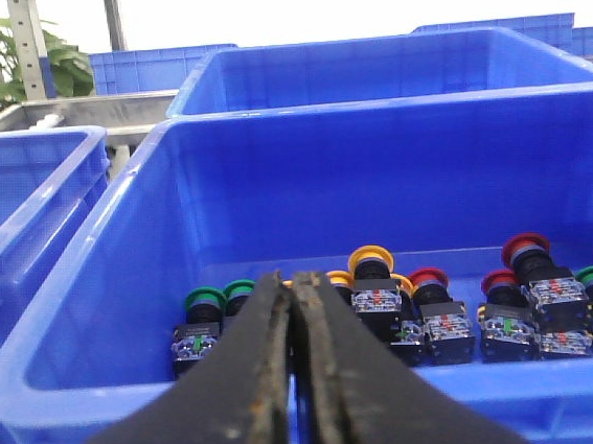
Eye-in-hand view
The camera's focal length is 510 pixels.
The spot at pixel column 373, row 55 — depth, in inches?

29.3 in.

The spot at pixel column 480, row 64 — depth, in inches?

29.3 in.

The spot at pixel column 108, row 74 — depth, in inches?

56.6 in.

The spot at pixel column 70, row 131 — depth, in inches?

17.8 in.

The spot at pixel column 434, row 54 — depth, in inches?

29.2 in.

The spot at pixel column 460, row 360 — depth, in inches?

16.0 in.

